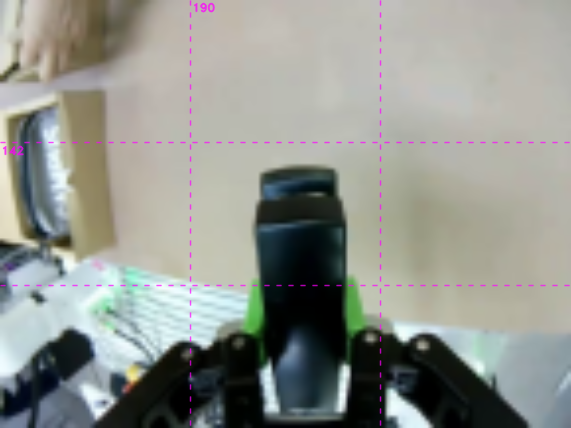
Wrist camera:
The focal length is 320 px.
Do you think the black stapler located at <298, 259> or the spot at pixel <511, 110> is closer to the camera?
the black stapler located at <298, 259>
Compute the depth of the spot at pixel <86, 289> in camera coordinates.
66.4cm
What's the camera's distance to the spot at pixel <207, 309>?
64.0cm
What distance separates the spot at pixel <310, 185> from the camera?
12.5cm
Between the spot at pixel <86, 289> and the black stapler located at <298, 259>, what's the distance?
75.4cm
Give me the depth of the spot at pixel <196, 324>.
66.2cm
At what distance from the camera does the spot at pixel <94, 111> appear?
38.4cm
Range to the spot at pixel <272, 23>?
30.4cm
